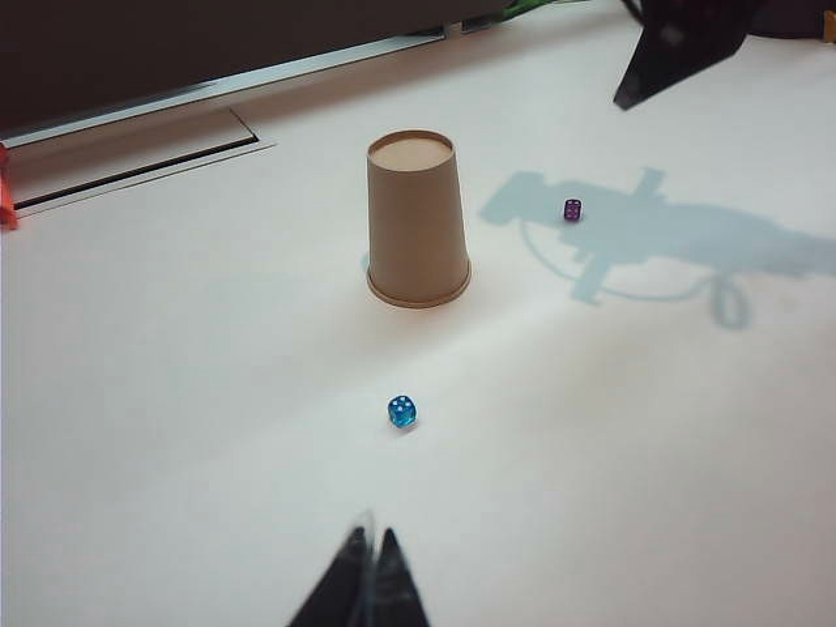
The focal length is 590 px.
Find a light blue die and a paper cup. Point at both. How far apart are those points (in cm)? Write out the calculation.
Light blue die: pixel (401, 413), depth ≈ 31.1 cm
Paper cup: pixel (418, 218), depth ≈ 35.0 cm
Gap across the image ≈ 10.9 cm
Depth gap = 35.0 - 31.1 = 3.9 cm
Total distance = √(gap across the image² + depth gap²) = √(10.9² + 3.9²) = 11.6 cm
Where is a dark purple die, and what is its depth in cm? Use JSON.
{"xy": [574, 208], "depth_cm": 45.0}
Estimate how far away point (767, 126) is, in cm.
55.6
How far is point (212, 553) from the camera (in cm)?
26.9
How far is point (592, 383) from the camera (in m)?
0.33
